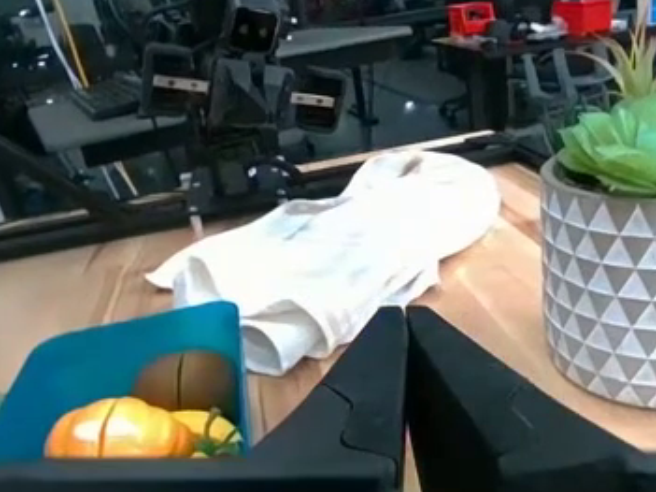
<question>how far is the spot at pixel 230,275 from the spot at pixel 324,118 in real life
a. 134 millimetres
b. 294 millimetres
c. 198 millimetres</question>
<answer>c. 198 millimetres</answer>
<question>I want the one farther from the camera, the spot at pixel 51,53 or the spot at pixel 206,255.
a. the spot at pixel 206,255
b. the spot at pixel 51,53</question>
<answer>b. the spot at pixel 51,53</answer>
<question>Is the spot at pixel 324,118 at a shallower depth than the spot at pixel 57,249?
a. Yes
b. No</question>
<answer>a. Yes</answer>
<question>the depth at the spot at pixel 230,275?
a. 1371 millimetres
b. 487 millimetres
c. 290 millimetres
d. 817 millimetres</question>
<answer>b. 487 millimetres</answer>
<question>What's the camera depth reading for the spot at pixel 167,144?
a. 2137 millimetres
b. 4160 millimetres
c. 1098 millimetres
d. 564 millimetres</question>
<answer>c. 1098 millimetres</answer>
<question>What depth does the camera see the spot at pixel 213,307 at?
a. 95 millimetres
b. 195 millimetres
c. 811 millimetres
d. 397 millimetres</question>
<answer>d. 397 millimetres</answer>
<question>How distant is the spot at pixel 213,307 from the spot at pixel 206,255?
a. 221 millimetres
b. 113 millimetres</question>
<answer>a. 221 millimetres</answer>
